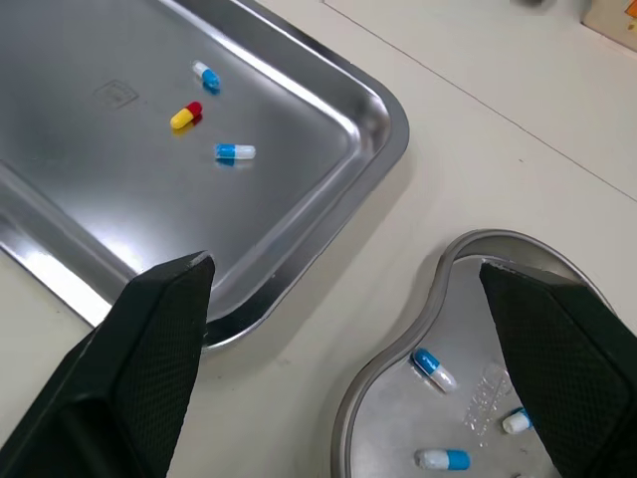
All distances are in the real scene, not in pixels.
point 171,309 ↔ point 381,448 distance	0.121 meters.
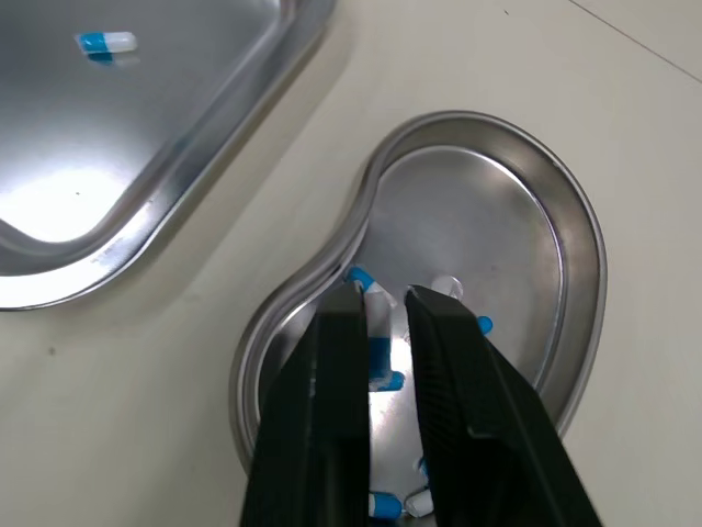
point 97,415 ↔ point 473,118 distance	0.187 meters.
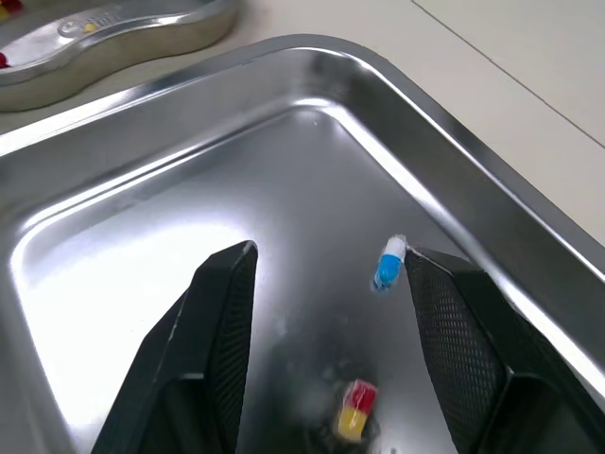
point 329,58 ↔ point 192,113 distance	0.070 meters.
